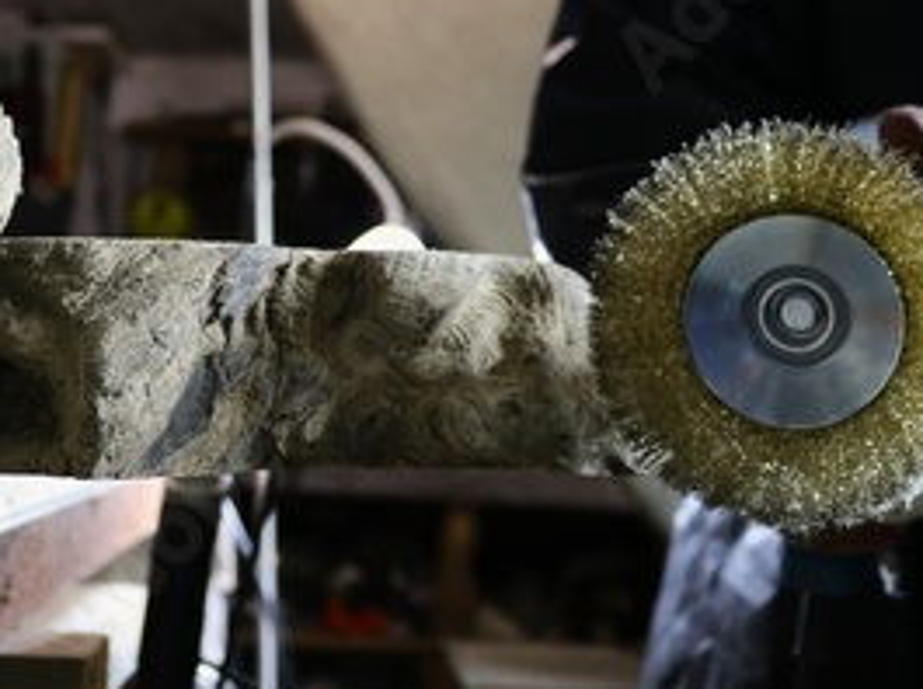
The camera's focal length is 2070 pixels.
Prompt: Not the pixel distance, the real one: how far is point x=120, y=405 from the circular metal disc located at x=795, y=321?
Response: 8.2 inches.

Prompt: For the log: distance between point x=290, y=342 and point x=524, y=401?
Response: 3.1 inches.

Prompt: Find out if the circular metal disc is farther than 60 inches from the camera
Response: No.

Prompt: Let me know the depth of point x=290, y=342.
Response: 25.9 inches.

